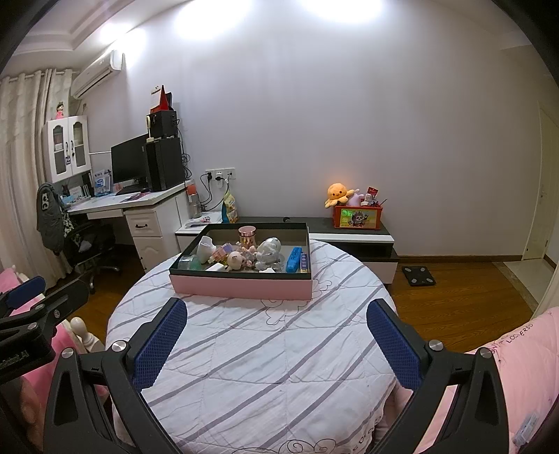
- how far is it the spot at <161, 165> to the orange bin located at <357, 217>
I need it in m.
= 1.36
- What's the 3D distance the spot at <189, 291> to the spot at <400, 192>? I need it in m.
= 1.57
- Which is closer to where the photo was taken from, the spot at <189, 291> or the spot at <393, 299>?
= spot at <189, 291>
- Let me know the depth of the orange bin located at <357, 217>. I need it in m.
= 1.32
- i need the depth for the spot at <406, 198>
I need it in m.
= 1.41
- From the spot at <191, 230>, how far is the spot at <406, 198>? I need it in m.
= 1.60
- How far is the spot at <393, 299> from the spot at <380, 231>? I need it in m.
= 0.47
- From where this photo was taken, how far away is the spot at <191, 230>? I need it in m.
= 1.40
